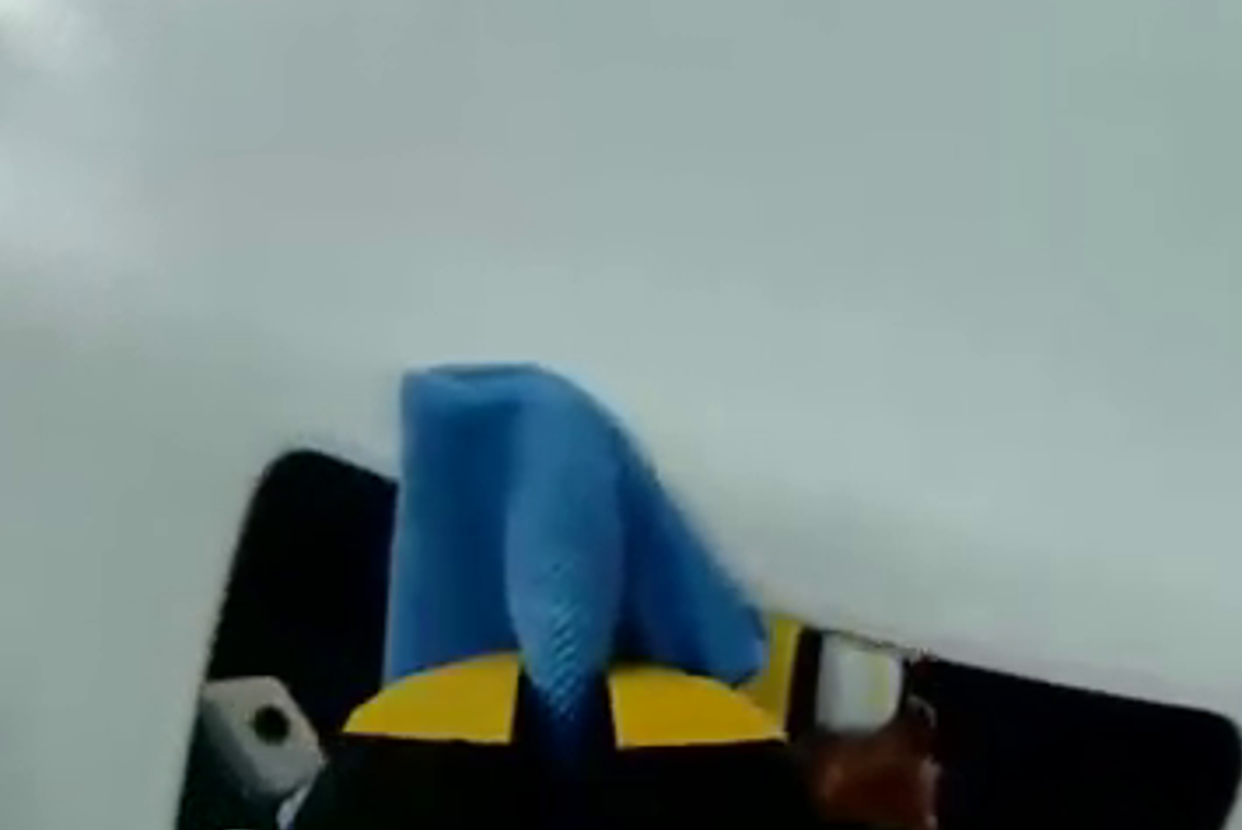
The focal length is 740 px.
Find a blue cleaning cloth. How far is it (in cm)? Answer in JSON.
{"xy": [547, 548], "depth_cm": 11.2}
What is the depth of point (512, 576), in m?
0.112
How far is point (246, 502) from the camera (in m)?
0.175
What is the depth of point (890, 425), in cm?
12.8
